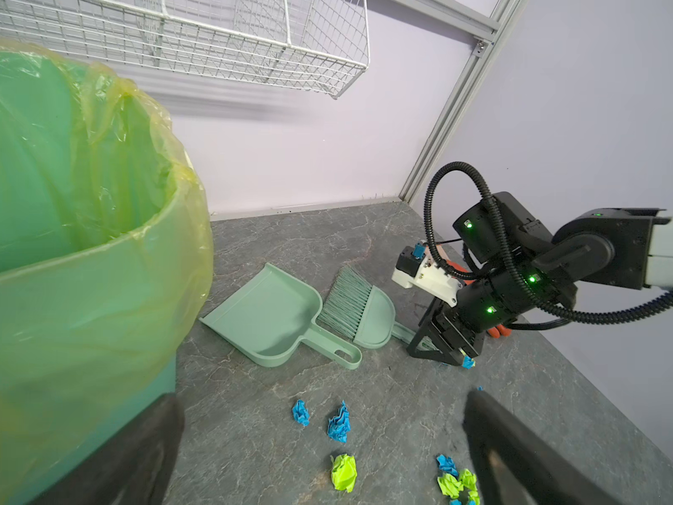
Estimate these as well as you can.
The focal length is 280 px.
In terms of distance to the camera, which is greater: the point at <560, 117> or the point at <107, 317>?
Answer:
The point at <560, 117>
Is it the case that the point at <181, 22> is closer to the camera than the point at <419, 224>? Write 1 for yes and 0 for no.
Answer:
1
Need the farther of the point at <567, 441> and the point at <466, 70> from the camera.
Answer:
The point at <466, 70>
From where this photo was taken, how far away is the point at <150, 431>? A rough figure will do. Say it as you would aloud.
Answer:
Seven centimetres
